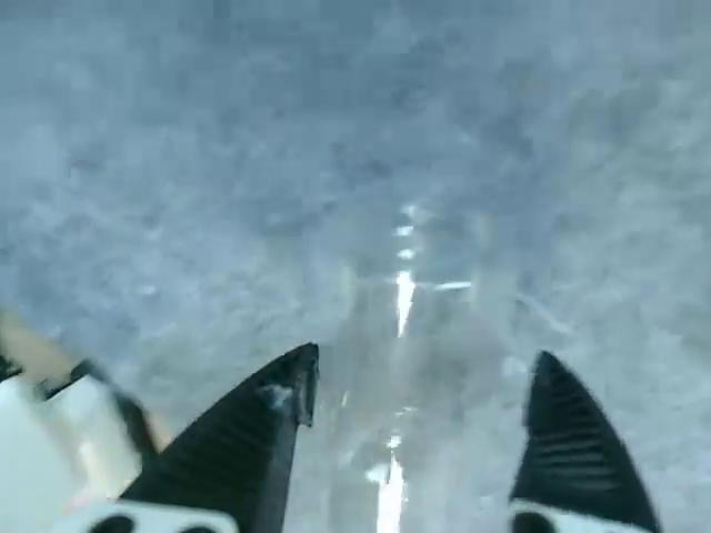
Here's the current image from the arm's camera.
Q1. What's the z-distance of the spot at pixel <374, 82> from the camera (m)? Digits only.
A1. 0.119

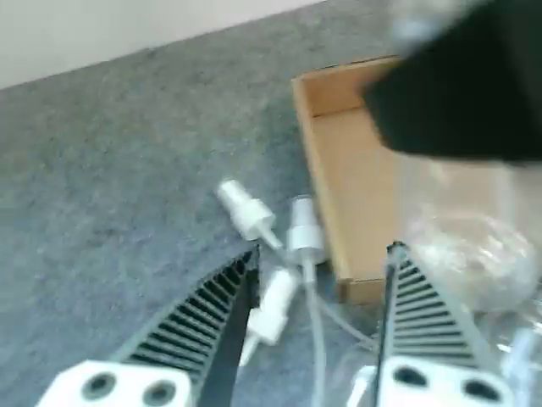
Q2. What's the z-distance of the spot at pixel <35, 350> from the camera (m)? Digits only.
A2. 0.232

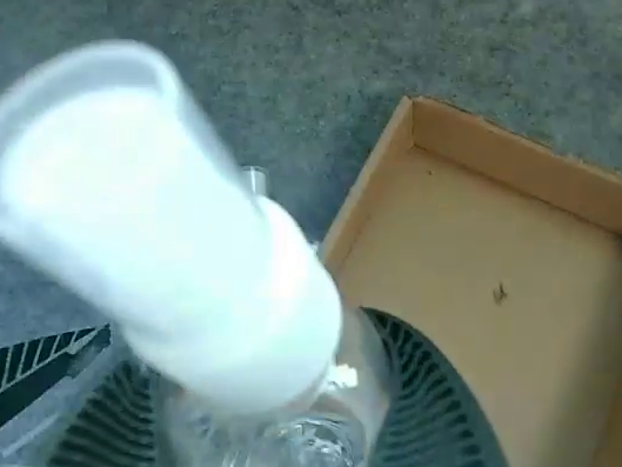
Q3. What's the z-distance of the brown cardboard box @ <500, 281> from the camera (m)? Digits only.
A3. 0.268

